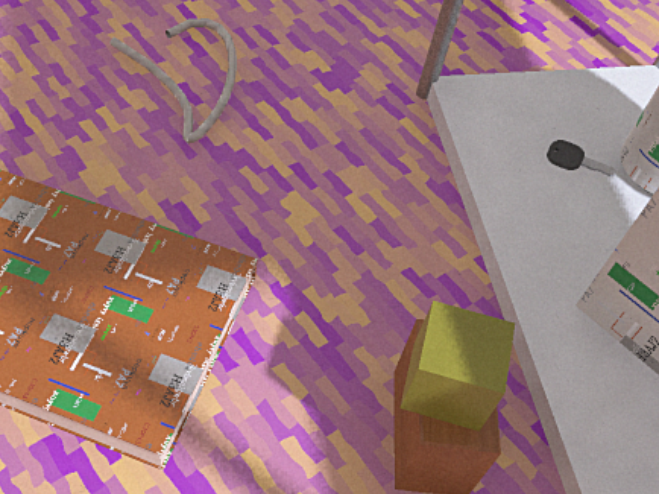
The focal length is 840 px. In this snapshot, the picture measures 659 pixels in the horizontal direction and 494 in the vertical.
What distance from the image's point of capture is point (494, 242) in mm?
580

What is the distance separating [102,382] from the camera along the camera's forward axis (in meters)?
0.468

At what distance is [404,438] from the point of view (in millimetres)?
468

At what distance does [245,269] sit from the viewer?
532mm

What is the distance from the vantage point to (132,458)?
46.5 cm

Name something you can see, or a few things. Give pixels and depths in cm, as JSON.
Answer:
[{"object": "book", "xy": [53, 309], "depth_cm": 49.4}, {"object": "key", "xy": [574, 158], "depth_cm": 63.5}, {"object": "block", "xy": [459, 365], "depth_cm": 41.0}]

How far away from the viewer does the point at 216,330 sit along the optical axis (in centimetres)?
50.1

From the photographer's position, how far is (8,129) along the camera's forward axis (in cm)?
60.7

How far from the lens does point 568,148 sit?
0.641 meters
